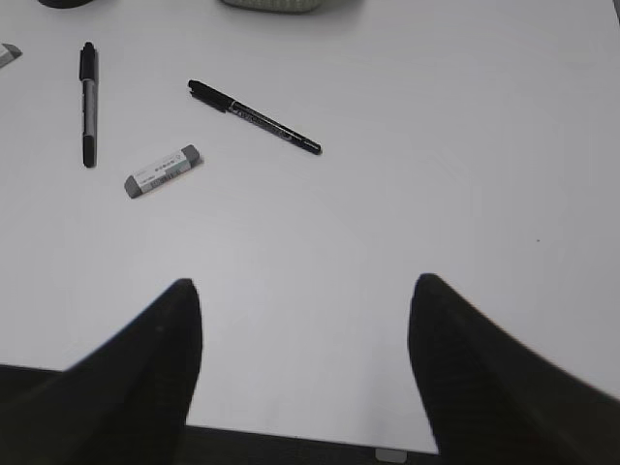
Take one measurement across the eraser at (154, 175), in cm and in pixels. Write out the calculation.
True size ≈ 6.5 cm
Endpoints: (126, 191), (198, 152)
Size in pixels = sqrt((198 - 126)^2 + (191 - 152)^2) = 82 px
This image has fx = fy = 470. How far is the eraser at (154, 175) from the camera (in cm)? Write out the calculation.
Depth = focal length * true size / size in pixels = 470 * 6.5 / 82 = 37.3 cm
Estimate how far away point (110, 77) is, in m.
0.446
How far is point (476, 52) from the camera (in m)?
0.463
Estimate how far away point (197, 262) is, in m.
0.360
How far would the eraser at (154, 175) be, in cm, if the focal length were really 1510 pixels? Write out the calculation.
Depth = focal length * true size / size in pixels = 1510 * 6.5 / 82 = 119.7 cm
